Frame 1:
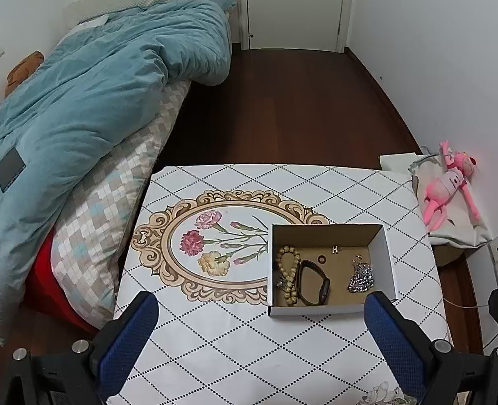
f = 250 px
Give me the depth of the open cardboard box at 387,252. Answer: Maybe 13 in.
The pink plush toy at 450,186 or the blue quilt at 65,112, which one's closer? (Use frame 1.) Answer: The blue quilt is closer.
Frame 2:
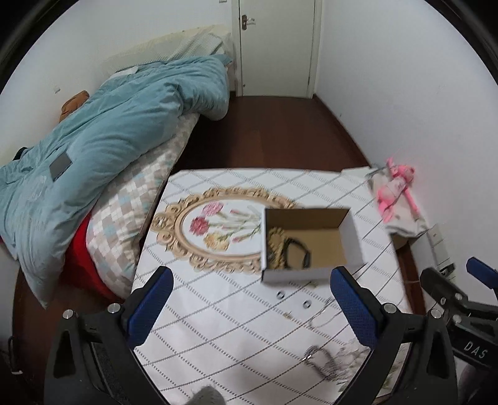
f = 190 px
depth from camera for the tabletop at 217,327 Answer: Close to 11 in.
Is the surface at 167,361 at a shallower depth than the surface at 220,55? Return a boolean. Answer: True
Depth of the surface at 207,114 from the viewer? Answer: About 36 in from the camera.
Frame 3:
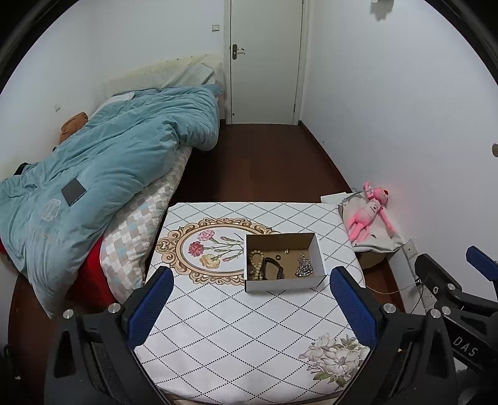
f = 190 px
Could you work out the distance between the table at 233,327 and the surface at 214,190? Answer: Looks like 42 in.
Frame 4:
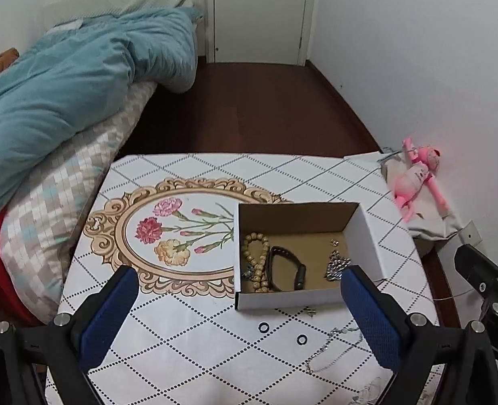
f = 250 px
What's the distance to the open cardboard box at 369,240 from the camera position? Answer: I'd estimate 12 in.
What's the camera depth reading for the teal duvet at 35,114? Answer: Roughly 12 in.
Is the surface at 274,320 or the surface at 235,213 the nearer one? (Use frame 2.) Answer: Going with the surface at 274,320.
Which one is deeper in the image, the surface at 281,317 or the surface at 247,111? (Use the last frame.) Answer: Probably the surface at 247,111.
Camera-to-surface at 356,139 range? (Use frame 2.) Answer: Close to 49 in.
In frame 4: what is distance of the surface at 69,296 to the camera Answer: Close to 11 in.
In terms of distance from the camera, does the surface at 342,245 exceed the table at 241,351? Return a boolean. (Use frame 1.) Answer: True
